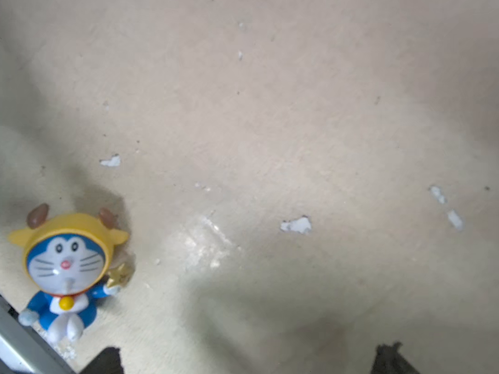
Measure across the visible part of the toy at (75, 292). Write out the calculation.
Actual span ≈ 4.8 cm
Edges: (66, 214), (80, 335)
Span in the image = sqrt((80 - 66)^2 + (335 - 214)^2) = 122 px
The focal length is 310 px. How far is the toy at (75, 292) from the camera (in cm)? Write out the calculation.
Distance from the camera = focal length * actual span / span in the image = 310 * 4.8 / 122 = 12.2 cm
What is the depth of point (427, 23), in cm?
10.3
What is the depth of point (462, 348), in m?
0.104
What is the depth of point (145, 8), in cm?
12.5
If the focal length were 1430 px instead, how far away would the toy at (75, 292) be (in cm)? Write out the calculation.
Distance from the camera = focal length * actual span / span in the image = 1430 * 4.8 / 122 = 56.3 cm
